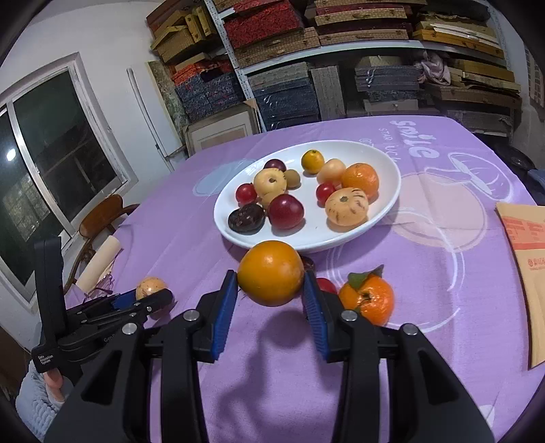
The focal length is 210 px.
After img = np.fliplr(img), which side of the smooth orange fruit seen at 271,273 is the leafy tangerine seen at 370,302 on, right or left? Left
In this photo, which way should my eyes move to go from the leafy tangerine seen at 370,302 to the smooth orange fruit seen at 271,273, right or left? Left
